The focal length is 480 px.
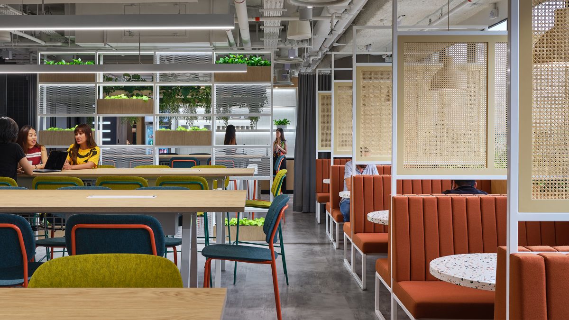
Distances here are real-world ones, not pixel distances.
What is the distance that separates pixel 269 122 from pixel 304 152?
4.33 m

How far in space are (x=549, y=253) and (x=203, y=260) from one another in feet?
13.3

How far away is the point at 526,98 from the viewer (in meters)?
1.87

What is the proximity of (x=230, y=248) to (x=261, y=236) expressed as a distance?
2819 millimetres

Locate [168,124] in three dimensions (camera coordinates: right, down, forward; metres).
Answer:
(-3.23, -0.97, 13.35)

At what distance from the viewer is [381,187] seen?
469 centimetres

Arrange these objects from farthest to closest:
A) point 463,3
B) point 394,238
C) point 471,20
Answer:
point 471,20
point 463,3
point 394,238

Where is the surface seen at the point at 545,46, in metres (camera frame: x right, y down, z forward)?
(1.02, -0.45, 1.88)

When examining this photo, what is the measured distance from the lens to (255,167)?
7.81 metres

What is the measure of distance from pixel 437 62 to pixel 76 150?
14.5 feet

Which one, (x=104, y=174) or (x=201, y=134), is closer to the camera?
(x=104, y=174)

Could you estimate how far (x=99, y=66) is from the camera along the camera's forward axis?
7254 millimetres

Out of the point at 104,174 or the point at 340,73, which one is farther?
the point at 340,73

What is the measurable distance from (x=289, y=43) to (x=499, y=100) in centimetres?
721

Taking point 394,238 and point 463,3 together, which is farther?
point 463,3

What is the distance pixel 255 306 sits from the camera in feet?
12.4

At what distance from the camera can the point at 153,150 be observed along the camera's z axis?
27.2 feet

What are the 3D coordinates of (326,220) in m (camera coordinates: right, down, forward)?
(0.62, 0.89, 7.12)

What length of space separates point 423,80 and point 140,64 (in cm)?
544

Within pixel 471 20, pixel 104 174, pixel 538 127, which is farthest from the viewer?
pixel 471 20

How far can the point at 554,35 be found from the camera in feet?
6.22

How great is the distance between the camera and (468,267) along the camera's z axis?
88.0 inches

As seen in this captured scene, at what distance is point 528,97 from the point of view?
1870 millimetres
